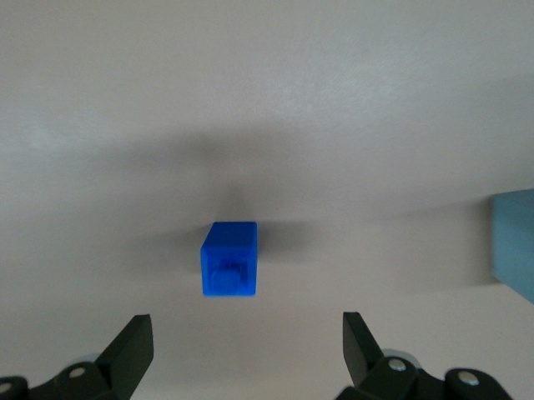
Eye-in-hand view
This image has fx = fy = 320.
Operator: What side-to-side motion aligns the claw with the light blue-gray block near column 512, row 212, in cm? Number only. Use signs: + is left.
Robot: -23
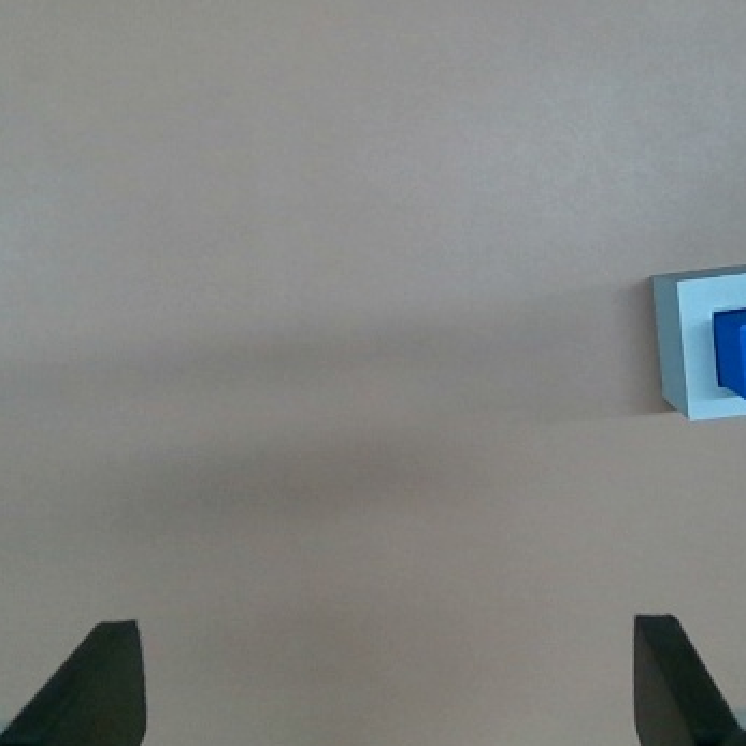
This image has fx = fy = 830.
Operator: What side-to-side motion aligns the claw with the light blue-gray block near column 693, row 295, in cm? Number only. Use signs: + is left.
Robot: -16
